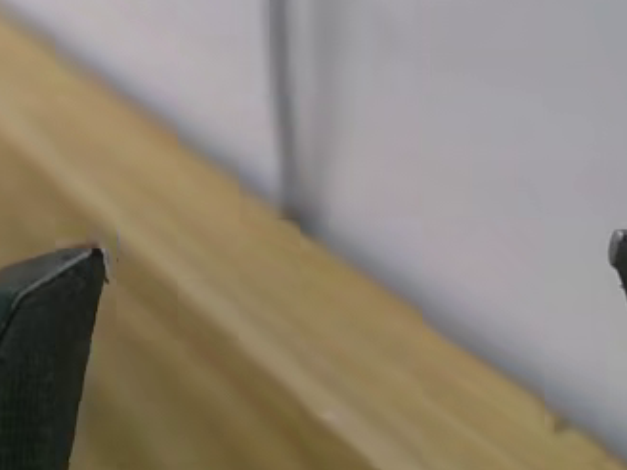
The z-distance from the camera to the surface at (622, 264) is 99 mm.
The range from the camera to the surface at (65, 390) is 86 mm.
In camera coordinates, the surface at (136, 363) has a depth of 255 mm.
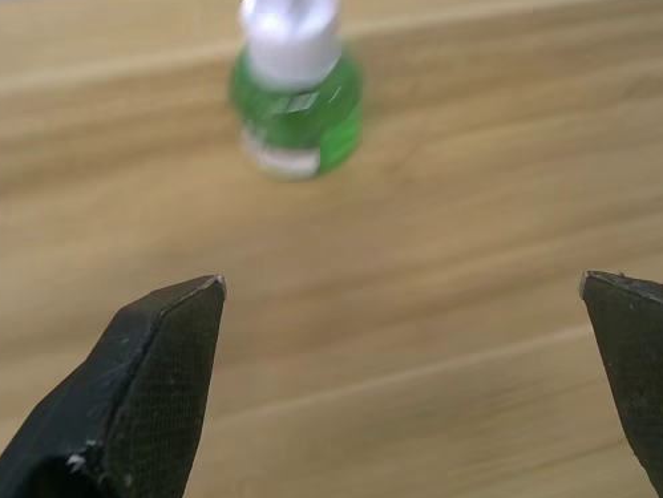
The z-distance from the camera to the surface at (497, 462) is 134 mm.
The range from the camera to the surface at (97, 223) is 177 mm.
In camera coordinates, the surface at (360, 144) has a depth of 189 mm.
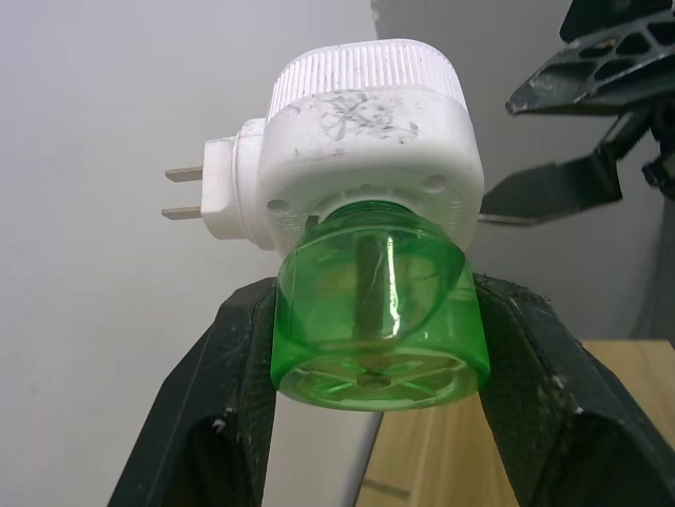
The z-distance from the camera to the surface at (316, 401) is 85 mm.
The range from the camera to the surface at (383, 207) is 83 mm.
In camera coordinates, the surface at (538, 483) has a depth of 63 mm.
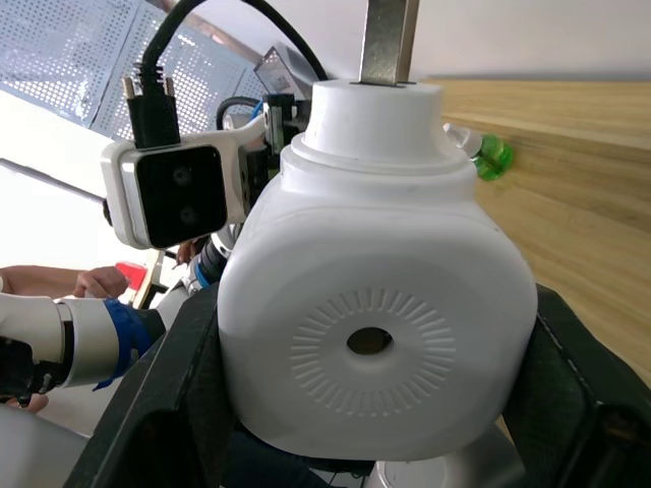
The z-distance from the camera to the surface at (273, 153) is 190 mm.
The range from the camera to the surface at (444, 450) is 83 mm.
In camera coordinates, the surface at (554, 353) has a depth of 67 mm.
